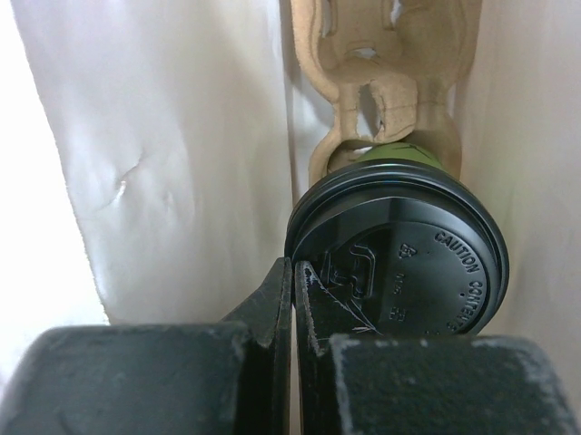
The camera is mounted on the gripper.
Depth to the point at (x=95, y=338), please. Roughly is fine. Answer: The point at (x=95, y=338) sits about 0.03m away.
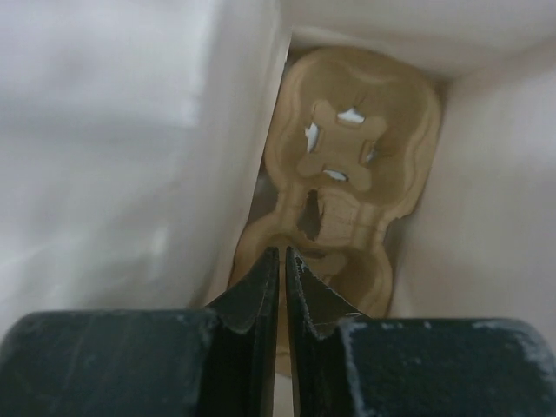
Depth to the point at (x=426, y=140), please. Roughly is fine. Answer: The point at (x=426, y=140) sits about 0.22m away.
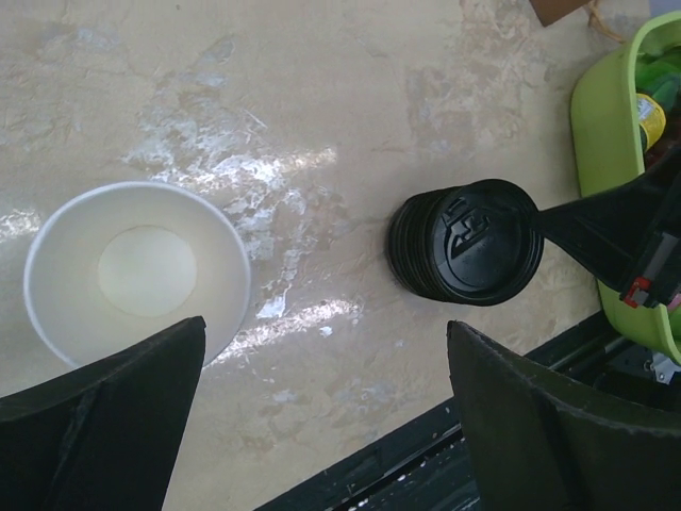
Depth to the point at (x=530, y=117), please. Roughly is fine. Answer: The point at (x=530, y=117) sits about 0.42m away.
